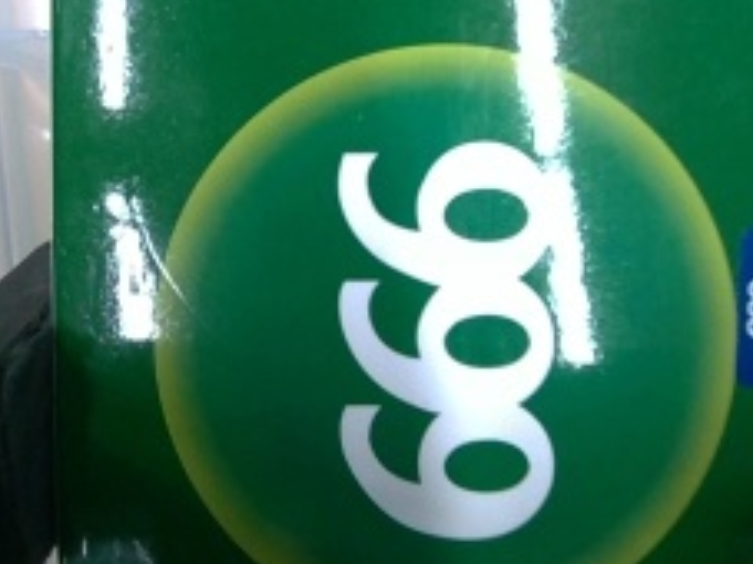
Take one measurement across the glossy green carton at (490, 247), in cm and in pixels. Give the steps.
True span ≈ 6.6 cm
Edges: (58, 247), (741, 247)
Span in pixels = 741 − 58 = 683 px
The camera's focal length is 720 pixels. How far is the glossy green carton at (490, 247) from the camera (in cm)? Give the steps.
Distance from the camera = focal length × true span ÷ span in pixels = 720 × 6.6 ÷ 683 = 7.0 cm
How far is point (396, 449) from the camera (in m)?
0.069
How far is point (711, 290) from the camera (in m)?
0.069
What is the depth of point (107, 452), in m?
0.071
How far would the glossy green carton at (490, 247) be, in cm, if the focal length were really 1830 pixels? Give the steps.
Distance from the camera = focal length × true span ÷ span in pixels = 1830 × 6.6 ÷ 683 = 17.7 cm
